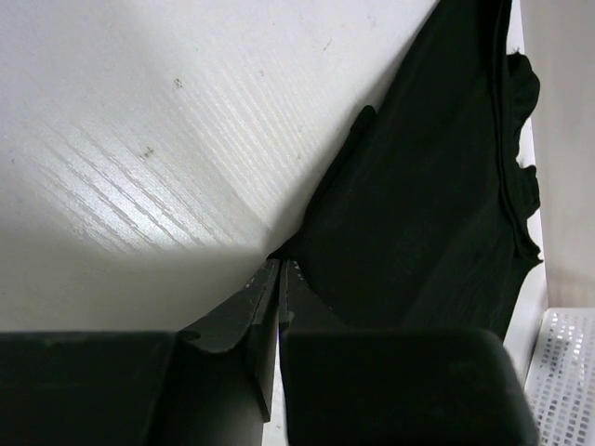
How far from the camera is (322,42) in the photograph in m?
0.157

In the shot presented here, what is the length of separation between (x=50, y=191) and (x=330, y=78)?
0.122 m

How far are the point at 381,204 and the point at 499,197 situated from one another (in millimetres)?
210

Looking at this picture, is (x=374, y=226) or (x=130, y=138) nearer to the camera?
(x=130, y=138)

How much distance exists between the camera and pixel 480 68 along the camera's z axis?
27.2cm

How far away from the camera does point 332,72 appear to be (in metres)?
0.165

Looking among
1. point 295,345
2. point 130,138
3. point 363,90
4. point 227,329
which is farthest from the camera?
point 363,90

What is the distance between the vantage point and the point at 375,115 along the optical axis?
18.8 cm

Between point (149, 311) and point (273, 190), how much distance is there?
6.6 cm

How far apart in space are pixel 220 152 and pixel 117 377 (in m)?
0.105

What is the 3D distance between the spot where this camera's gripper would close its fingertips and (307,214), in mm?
29

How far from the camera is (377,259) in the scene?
0.201 m

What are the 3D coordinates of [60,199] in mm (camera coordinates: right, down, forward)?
(-61, -8, 95)

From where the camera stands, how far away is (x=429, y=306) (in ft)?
0.848

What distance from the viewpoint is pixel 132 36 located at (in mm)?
102

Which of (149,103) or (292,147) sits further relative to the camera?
(292,147)

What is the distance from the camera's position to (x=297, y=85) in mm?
150

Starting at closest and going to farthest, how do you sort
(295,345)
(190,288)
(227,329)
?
(295,345)
(227,329)
(190,288)

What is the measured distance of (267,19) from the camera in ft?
0.442

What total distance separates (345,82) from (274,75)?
0.046 metres

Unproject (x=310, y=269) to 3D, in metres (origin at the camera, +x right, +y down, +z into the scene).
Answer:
(0.009, 0.019, 0.162)

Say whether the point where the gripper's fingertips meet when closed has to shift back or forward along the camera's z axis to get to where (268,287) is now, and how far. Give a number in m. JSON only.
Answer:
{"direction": "back", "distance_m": 0.040}

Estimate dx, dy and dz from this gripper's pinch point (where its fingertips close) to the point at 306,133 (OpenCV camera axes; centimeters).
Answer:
(1.2, -5.8, 0.8)

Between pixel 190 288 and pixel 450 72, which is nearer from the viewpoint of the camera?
pixel 190 288

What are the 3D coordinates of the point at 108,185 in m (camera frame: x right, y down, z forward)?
(-0.052, -0.012, 0.103)

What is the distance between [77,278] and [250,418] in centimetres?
6.5

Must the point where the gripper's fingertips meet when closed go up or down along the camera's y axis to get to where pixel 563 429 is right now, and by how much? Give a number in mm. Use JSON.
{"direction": "down", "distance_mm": 295}
